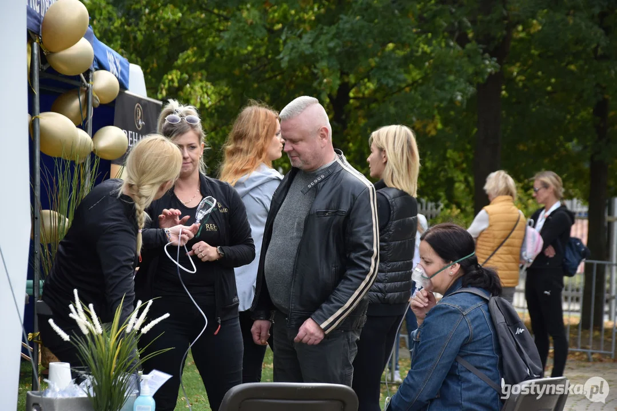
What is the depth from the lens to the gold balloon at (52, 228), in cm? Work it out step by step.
Edge pixels: (51, 209), (51, 243)
Physical size across the view ≈ 22.5 cm
Apparent size = 243 − 209 = 34 px
Focal length ≈ 1520 px
Depth = focal length × physical size / apparent size = 1520 × 22.5 / 34 = 1005.9 cm
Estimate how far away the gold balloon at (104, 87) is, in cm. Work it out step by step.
Edge pixels: (104, 70), (104, 104)
Physical size across the view ≈ 27.3 cm
Apparent size = 104 − 70 = 34 px
Depth = focal length × physical size / apparent size = 1520 × 27.3 / 34 = 1220.5 cm
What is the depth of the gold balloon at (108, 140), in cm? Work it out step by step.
Edge pixels: (93, 142), (128, 142)
Physical size across the view ≈ 28.2 cm
Apparent size = 128 − 93 = 35 px
Depth = focal length × physical size / apparent size = 1520 × 28.2 / 35 = 1224.7 cm
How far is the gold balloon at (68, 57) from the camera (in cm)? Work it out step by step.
Edge pixels: (51, 66), (92, 47)
Physical size across the view ≈ 30.4 cm
Apparent size = √((92 − 51)² + (66 − 47)²) = 45 px
Depth = focal length × physical size / apparent size = 1520 × 30.4 / 45 = 1026.8 cm
